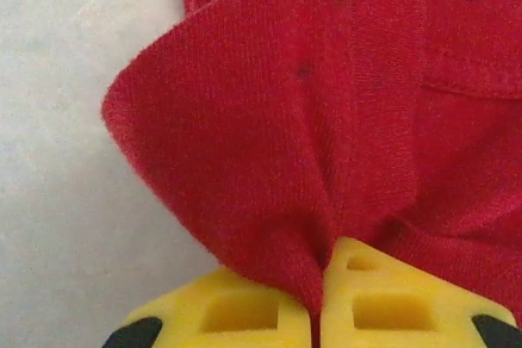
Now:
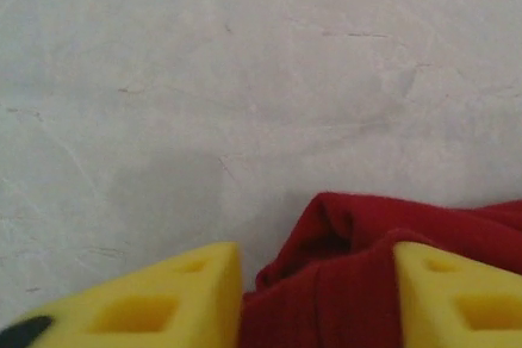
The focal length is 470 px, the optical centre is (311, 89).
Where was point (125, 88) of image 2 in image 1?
out of view
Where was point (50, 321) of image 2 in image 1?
on the gripper
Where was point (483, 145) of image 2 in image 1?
out of view
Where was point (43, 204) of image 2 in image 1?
out of view
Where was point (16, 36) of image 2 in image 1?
out of view
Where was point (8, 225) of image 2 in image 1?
out of view
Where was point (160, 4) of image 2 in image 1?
out of view
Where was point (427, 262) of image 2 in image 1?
on the gripper
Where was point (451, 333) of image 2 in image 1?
on the gripper
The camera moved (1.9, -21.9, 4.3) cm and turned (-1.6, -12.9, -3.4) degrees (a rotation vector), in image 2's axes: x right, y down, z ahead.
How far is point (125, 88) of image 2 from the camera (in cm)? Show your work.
Same point in image 1: out of view, so can't triangulate
Depth: about 13.8 cm
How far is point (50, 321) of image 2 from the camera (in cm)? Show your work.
Same point in image 1: it moves with the camera, so can't triangulate
Depth: about 6.2 cm
